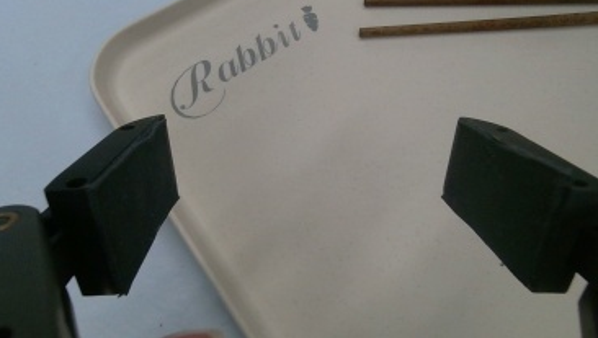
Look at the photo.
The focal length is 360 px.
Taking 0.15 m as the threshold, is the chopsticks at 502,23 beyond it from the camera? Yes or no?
Yes.
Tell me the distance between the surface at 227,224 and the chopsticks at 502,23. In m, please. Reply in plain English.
The surface at 227,224 and the chopsticks at 502,23 sit about 0.196 m from each other.
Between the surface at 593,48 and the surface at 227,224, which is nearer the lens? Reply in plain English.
Weighing the surface at 227,224 against the surface at 593,48 for camera distance, the nearer is the surface at 227,224.
